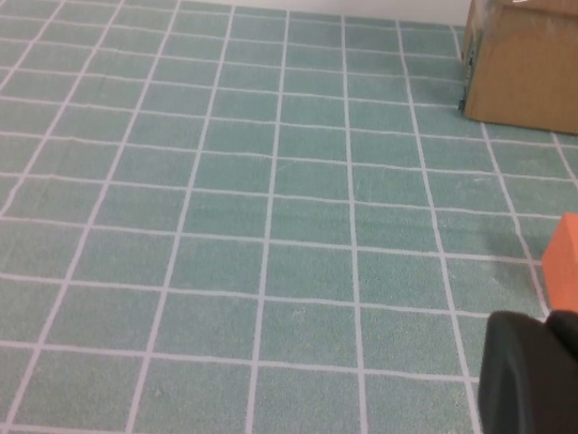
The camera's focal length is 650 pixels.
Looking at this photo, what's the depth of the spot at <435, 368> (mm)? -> 302 mm
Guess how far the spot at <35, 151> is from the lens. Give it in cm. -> 41.2 cm
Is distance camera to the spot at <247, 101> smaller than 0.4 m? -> No
